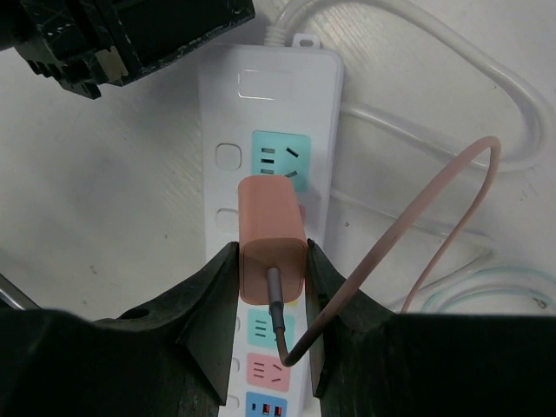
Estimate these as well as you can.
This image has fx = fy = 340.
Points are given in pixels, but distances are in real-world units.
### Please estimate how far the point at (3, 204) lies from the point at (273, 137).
10.2 in.

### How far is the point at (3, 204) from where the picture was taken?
11.4 in.

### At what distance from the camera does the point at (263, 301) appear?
4.3 in.

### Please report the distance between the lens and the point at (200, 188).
9.9 in.

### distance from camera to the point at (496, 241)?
9.0 in.

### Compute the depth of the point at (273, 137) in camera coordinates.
7.5 in.

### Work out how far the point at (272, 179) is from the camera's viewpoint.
6.4 in.

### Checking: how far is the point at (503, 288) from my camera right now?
9.4 in.

